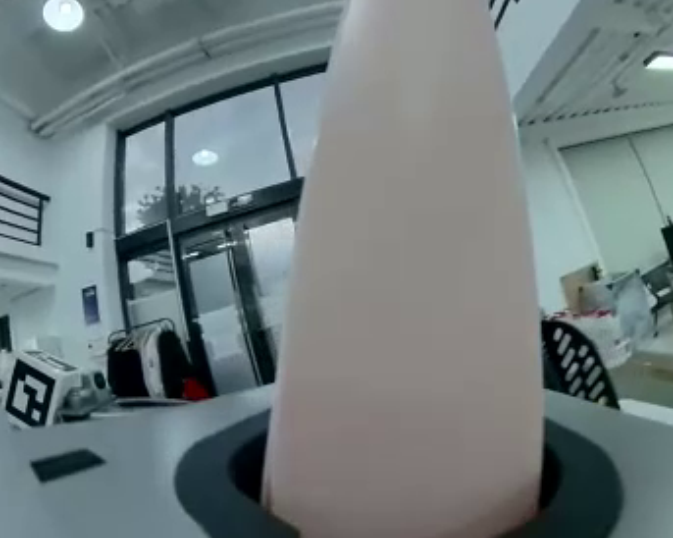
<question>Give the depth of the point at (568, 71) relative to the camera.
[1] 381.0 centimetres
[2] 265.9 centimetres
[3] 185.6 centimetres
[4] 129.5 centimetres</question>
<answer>3</answer>
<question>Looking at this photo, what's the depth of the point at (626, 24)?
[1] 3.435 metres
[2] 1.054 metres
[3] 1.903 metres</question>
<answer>2</answer>
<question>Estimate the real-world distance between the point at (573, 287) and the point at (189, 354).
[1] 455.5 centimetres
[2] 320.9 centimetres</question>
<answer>1</answer>
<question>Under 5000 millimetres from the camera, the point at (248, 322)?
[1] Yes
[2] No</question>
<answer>1</answer>
